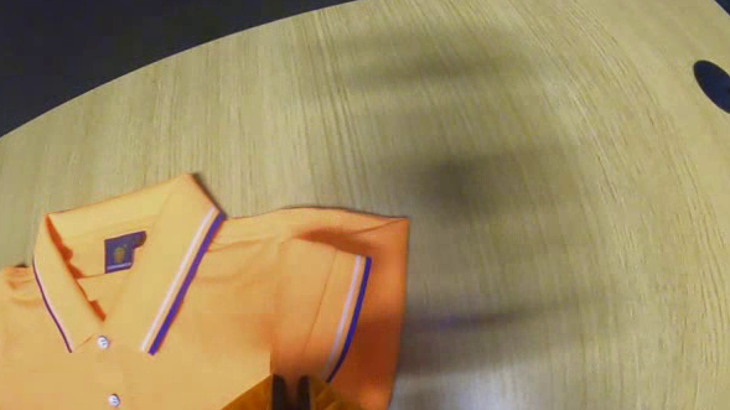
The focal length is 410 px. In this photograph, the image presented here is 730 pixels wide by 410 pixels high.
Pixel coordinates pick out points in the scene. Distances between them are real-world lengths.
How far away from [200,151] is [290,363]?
0.172m

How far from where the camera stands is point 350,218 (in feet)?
0.688

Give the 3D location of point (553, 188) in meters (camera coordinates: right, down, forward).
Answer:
(0.104, -0.010, 0.202)

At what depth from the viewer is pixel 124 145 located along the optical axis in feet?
0.858

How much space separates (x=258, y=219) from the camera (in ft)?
0.711

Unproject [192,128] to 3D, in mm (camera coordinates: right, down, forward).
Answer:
(-119, -62, 256)

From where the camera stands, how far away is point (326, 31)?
26.9 centimetres

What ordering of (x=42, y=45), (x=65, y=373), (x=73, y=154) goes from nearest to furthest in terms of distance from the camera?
(x=65, y=373)
(x=42, y=45)
(x=73, y=154)

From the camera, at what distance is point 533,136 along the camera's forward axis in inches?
8.47

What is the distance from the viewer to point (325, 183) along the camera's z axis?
224 mm

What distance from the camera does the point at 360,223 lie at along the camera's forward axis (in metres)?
0.208

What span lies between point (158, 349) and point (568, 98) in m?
0.301

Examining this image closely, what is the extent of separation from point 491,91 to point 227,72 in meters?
0.187

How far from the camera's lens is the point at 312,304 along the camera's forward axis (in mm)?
157

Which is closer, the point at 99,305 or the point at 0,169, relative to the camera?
the point at 99,305

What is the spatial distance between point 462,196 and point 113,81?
314mm

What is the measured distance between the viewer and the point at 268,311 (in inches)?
7.61

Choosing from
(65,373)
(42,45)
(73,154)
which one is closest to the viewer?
(65,373)

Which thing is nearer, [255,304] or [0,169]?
[255,304]

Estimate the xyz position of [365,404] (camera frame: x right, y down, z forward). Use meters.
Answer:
(0.004, 0.108, 0.170)

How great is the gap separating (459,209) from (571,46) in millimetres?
165

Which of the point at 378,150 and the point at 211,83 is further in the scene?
the point at 211,83

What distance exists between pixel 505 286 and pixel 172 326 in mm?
181
